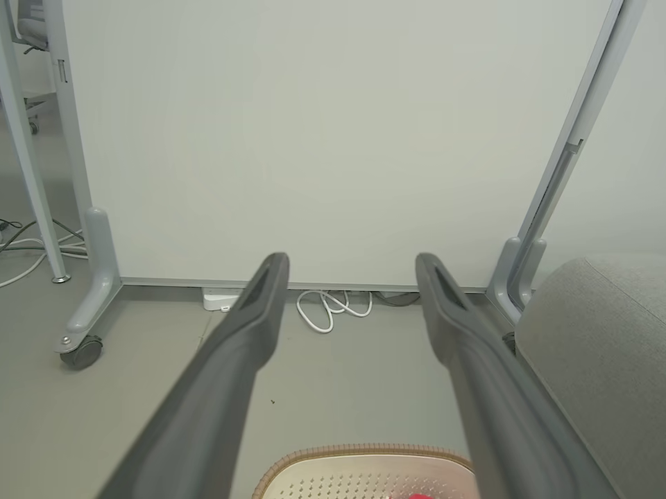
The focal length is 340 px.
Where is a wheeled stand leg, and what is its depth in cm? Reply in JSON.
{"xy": [78, 347], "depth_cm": 59.3}
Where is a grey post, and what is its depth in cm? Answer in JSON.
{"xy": [11, 94], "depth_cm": 63.4}
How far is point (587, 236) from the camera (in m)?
0.909
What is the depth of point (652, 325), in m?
0.450
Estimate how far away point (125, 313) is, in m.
0.745
